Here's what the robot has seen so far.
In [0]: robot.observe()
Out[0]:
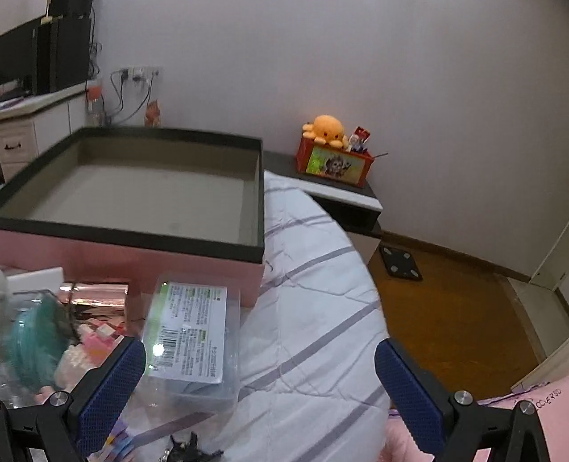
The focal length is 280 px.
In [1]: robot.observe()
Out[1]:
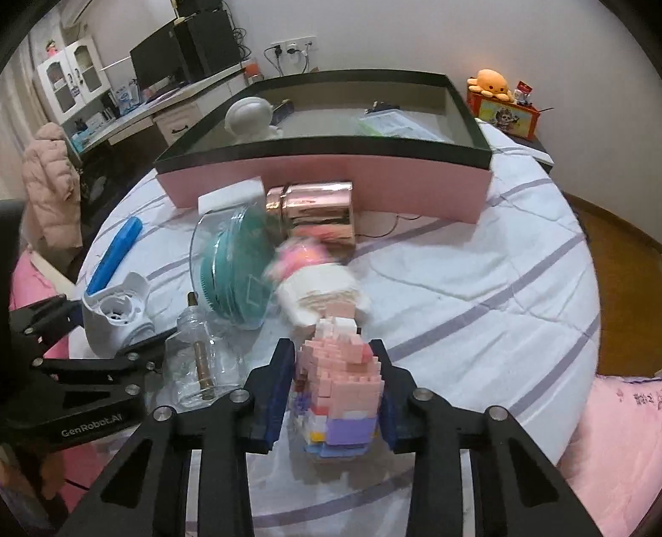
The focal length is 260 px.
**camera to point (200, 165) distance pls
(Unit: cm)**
18.3

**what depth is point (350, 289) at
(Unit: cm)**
12.6

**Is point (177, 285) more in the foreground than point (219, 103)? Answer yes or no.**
Yes

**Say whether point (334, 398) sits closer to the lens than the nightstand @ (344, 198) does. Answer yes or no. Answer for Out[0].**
Yes

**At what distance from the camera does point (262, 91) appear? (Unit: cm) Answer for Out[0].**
119.7

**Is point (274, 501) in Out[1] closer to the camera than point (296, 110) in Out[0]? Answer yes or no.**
Yes

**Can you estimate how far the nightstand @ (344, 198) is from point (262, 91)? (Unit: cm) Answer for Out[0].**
63.8

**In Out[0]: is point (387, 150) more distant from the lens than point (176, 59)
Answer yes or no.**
Yes

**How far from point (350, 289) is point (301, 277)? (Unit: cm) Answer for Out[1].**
2.5

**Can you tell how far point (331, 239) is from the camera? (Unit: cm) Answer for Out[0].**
31.8

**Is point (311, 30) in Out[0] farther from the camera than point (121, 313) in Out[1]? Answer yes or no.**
Yes

